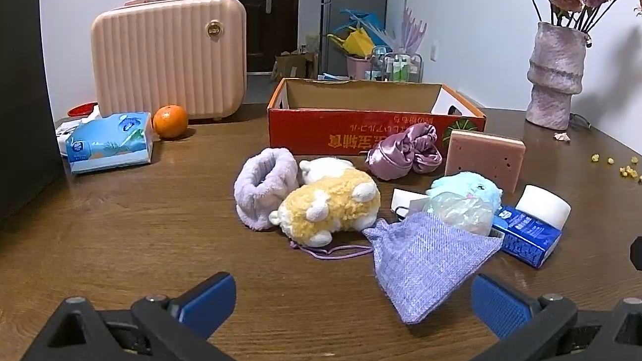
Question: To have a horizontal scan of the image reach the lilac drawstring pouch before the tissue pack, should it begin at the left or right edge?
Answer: right

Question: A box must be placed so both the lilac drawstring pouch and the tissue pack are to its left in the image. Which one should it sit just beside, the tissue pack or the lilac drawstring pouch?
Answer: the lilac drawstring pouch

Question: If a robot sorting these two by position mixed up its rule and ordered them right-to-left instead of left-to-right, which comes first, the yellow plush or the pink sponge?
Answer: the pink sponge

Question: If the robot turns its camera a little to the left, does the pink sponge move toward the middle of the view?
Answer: no

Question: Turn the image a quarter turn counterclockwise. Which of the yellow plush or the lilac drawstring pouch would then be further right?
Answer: the lilac drawstring pouch

